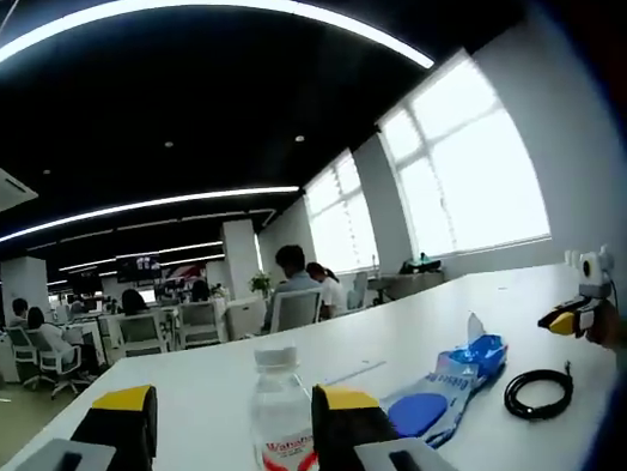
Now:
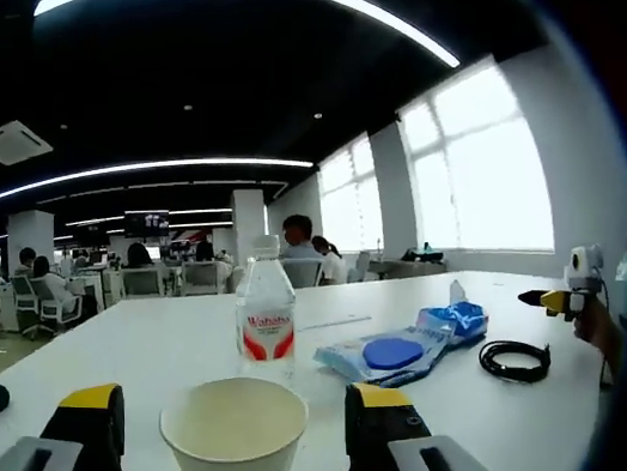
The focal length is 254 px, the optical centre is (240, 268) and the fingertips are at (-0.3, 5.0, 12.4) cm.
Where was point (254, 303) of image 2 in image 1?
[272, 430]
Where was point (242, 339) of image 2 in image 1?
[261, 459]
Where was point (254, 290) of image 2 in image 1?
[271, 421]
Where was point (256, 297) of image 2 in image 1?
[275, 427]
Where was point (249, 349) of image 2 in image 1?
[271, 470]
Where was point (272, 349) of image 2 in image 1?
[295, 467]
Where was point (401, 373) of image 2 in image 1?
[430, 439]
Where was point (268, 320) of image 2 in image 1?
[290, 444]
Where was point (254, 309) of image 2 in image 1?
[273, 436]
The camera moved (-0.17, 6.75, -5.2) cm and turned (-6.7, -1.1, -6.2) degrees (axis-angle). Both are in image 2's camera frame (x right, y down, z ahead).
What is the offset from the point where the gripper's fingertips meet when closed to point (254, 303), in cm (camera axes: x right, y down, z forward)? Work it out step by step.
In image 1: (272, 430)
Lens distortion: too large to triangulate
Estimated depth: about 21.3 cm
Right of the camera = (x - centre x) * depth / focal length = (254 - 240) * 21.3 / 254 = 1.2 cm
Down from the camera = (y - centre y) * depth / focal length = (303 - 268) * 21.3 / 254 = 2.9 cm
From the fingertips = (right, down, depth) - fingertips = (1.2, 2.9, 21.3) - (-0.3, 5.0, 12.4) = (1.5, -2.1, 8.9) cm
Between the fingers? no
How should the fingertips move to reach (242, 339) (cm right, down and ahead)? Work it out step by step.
In image 1: (261, 459)
Lens distortion: too large to triangulate
Estimated depth: about 22.0 cm
Right of the camera: about 0.1 cm
Down from the camera: about 6.3 cm
From the fingertips = (right, down, depth) - fingertips = (0.1, 6.3, 22.0) - (-0.3, 5.0, 12.4) = (0.4, 1.3, 9.6) cm
Between the fingers? no
